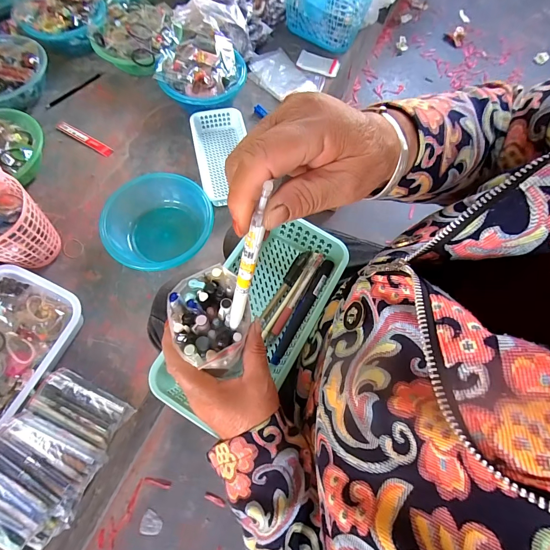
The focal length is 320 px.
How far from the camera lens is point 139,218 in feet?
2.429

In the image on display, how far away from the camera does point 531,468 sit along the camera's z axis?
112 mm

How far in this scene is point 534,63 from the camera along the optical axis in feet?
4.349

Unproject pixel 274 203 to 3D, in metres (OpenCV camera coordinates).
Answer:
(0.000, -0.037, 0.165)

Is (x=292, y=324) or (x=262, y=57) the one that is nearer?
(x=292, y=324)

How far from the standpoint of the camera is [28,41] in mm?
849

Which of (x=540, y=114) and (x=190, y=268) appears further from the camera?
(x=190, y=268)

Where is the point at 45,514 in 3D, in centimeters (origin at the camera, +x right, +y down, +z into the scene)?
(-34.3, 35.8, 47.2)

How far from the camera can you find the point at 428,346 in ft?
0.474

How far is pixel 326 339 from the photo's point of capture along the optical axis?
0.335 m

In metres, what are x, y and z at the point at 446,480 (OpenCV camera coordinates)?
(0.082, 0.098, 0.150)

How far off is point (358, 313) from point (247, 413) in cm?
12.4

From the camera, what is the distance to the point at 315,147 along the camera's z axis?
0.161 m

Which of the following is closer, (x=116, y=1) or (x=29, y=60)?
(x=29, y=60)

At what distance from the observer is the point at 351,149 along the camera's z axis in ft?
0.561

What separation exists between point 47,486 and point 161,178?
1.934ft

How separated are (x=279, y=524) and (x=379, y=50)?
5.264 feet

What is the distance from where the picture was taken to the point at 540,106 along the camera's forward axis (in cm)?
24.8

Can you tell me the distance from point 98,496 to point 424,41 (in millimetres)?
1855

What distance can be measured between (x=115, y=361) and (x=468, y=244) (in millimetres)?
656

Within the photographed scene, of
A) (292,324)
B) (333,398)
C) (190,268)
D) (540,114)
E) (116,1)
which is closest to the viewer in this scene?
(333,398)

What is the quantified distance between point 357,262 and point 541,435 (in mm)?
330

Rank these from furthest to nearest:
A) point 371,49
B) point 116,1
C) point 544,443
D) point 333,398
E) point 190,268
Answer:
point 371,49 → point 116,1 → point 190,268 → point 333,398 → point 544,443
